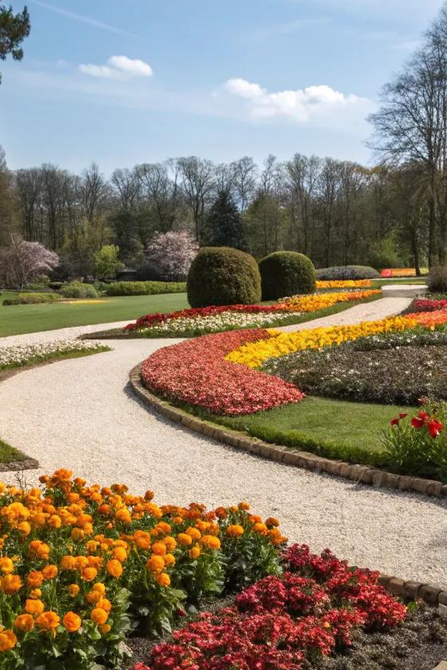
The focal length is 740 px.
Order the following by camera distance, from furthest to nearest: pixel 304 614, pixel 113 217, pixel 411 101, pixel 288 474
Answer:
1. pixel 113 217
2. pixel 411 101
3. pixel 288 474
4. pixel 304 614

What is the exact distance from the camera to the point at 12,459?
23.8 feet

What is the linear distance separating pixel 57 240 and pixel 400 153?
28.7 m

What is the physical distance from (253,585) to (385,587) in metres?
0.82

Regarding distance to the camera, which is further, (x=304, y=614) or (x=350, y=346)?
(x=350, y=346)

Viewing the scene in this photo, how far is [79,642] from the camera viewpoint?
3.06 meters

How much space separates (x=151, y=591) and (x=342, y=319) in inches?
651

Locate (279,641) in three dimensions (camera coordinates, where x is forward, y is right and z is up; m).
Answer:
(3.42, 0.27, -1.48)

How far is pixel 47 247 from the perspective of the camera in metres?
56.8

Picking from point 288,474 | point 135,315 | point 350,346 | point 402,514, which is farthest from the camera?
point 135,315

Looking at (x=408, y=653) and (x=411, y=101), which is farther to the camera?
(x=411, y=101)

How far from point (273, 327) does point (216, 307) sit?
285 cm

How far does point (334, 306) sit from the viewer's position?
22.4 meters

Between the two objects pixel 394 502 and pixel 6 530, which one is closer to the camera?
pixel 6 530

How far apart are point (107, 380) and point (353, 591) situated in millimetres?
8658

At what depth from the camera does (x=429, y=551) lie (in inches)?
196

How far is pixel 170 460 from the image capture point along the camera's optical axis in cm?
743

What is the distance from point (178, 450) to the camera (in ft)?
25.7

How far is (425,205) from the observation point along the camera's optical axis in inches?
1644

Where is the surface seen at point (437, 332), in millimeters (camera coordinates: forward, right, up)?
(14435, 4074, -1)

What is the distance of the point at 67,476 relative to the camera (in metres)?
4.43

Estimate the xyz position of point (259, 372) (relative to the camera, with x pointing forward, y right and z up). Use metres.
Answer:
(11.28, 0.54, -0.59)

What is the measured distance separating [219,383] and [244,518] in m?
5.80
